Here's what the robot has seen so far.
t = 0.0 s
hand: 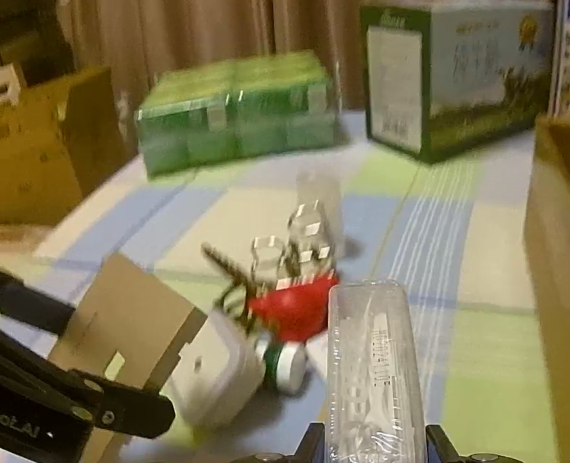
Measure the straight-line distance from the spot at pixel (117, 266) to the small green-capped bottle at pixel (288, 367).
Somewhere around 13 cm.

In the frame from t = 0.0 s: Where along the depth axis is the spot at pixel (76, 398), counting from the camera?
14 cm, roughly.

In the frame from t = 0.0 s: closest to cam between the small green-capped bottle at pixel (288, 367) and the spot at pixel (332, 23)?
Going with the small green-capped bottle at pixel (288, 367).

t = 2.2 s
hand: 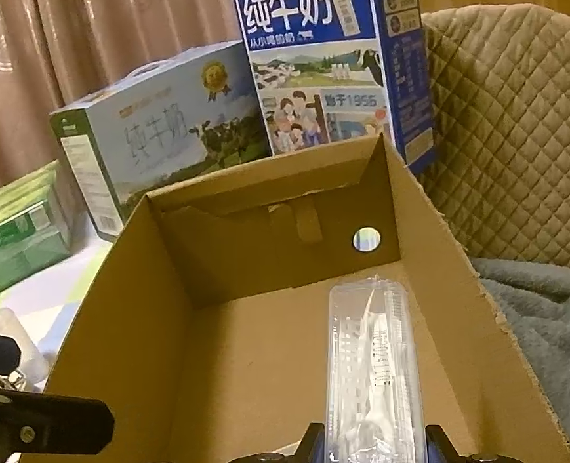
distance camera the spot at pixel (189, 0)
Estimated at 141 cm.

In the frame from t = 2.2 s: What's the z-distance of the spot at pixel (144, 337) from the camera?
35 cm, roughly.

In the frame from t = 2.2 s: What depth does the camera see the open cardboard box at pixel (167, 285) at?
About 43 cm.

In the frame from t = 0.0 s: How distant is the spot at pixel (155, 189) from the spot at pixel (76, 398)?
Estimated: 53 cm.

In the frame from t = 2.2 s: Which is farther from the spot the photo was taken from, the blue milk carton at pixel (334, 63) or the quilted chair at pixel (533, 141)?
That's the quilted chair.

